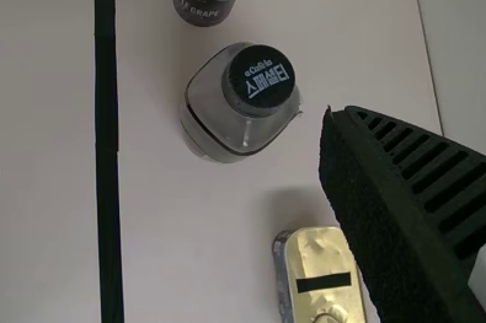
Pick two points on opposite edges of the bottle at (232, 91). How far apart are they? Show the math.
Physical size ≈ 6.4 cm
Opposite edges: (206, 62), (273, 138)
Size in pixels = sqrt((273 - 206)^2 + (138 - 62)^2) = 101 px
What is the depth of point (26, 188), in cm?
40.0
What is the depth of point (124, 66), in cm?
43.6
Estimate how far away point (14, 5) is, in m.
0.44
